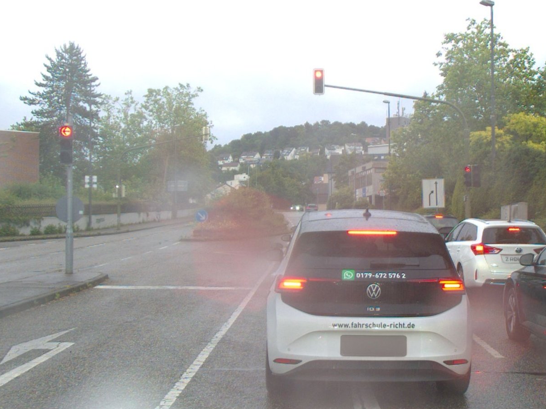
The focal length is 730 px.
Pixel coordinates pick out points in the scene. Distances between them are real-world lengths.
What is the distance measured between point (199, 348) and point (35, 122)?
77.7m

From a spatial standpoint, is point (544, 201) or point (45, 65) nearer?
point (544, 201)

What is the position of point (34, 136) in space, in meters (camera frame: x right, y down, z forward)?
(-25.48, -6.97, 81.25)

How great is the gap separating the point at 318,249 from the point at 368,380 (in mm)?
1077

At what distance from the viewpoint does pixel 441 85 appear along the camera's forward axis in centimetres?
5644

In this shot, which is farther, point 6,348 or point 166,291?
point 166,291

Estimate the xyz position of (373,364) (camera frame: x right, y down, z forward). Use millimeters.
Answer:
(782, 1187, 5639)

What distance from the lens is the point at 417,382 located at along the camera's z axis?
225 inches

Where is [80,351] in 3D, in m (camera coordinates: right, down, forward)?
(-2.13, 1.57, 8.36)

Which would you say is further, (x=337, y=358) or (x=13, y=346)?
(x=13, y=346)

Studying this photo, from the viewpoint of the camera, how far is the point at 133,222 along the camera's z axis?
62.9 m

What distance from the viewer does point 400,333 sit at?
5.67 metres

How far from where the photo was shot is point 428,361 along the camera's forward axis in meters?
5.61

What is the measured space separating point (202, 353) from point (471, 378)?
338 centimetres

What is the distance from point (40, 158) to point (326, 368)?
80140 millimetres

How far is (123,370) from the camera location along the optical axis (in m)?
7.30

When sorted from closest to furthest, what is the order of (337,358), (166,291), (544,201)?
(337,358), (166,291), (544,201)

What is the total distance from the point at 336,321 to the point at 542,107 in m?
53.9

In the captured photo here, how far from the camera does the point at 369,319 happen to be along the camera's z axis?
5.65 meters

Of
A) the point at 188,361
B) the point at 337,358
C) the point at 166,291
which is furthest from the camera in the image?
the point at 166,291

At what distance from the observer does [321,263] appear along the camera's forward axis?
582cm

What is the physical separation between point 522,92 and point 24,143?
52730mm

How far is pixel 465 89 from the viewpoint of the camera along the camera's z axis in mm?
52111
